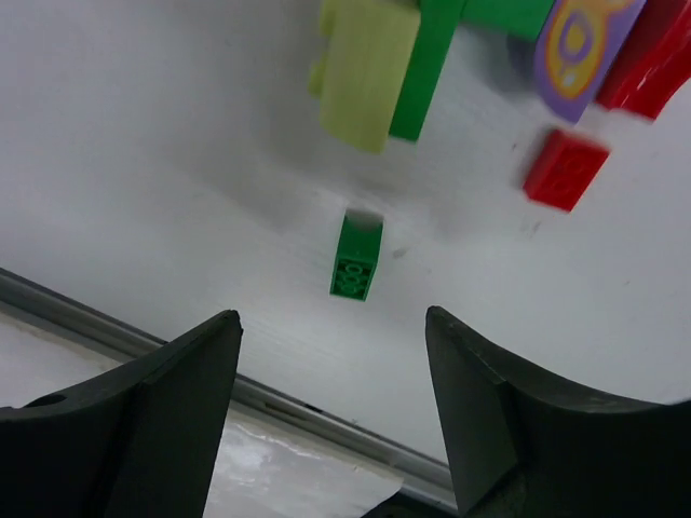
Which of the two gets the smaller horizontal pixel coordinate, the red lego at (x=569, y=162) or the pale yellow-green lego at (x=356, y=80)?
the pale yellow-green lego
With only the camera's flash lighting them and equally reflective surfaces, which should I tell someone will look dimmer, the pale yellow-green lego at (x=356, y=80) or the green brick at (x=363, y=229)?
the green brick
Using a depth slice that isolates whichever of the green brick at (x=363, y=229) and the pale yellow-green lego at (x=356, y=80) is nearer, would the slice exclude the pale yellow-green lego at (x=356, y=80)?
no
Pick the item nearer the photo's right edge: the red lego at (x=569, y=162) or the green brick at (x=363, y=229)?
the red lego
